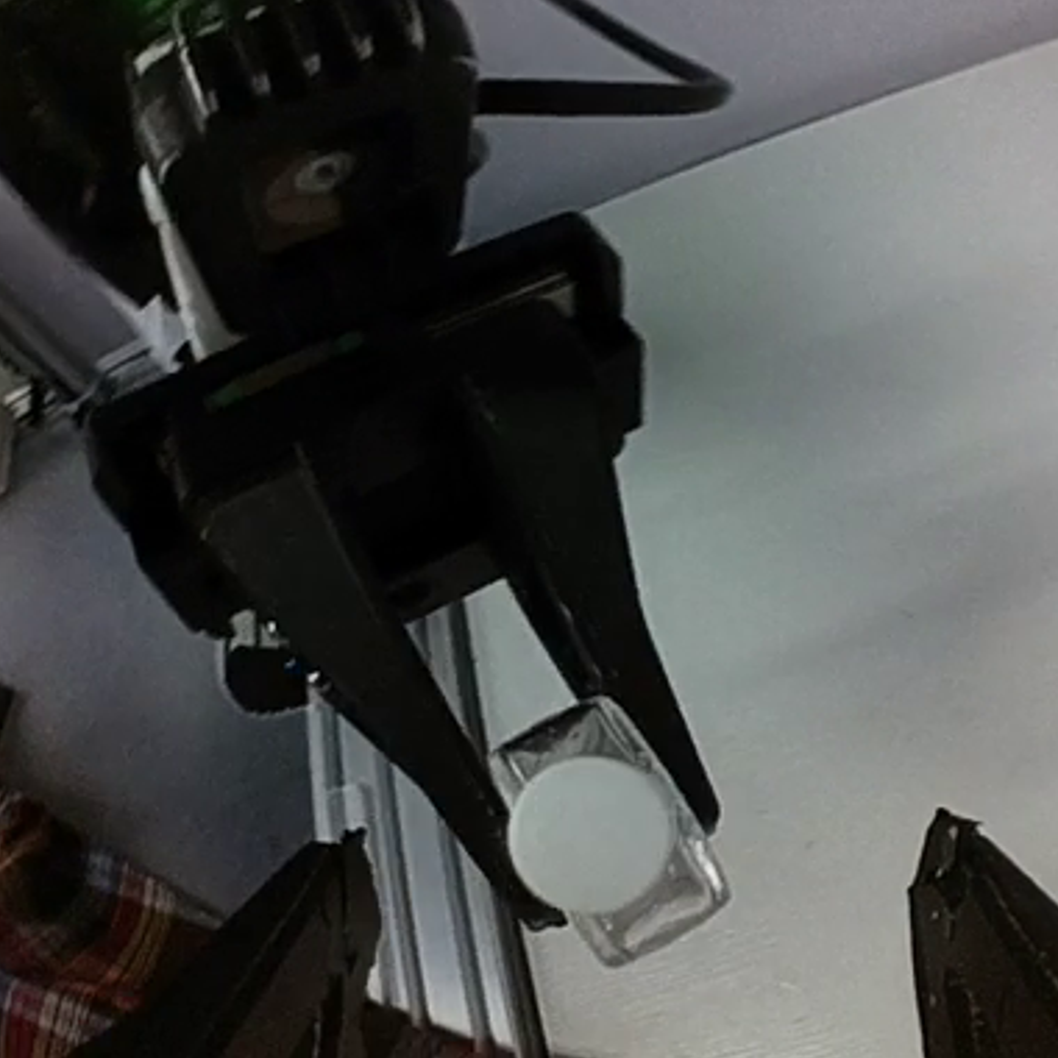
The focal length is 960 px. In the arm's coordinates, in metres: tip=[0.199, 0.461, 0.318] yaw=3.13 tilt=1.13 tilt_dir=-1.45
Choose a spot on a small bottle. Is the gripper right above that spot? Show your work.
Small bottle: pixel (608, 842)
Where the gripper would land: (731, 911)
Gap right in the picture ≈ -0.014 m
Gap up in the picture ≈ 0.008 m
Picture right, in the arm's axes = (cos(yaw), sin(yaw)) = (cos(3.13), sin(3.13)) = (-1.000, 0.012)
Picture up, in the arm's axes = (-sin(yaw), cos(yaw)) = (-0.012, -1.000)
Move = gap right × picture right + gap up × picture up = -0.014 × (-1.000, 0.012) + 0.008 × (-0.012, -1.000) = (0.014, -0.008) m
Target = tip + move = (0.199, 0.461) + (0.014, -0.008) = (0.213, 0.453) m
Distance to move = √(0.014² + (-0.008)²) = 0.016 m
Lined up (within 0.02 m)? 0.016 < 0.02, so yes
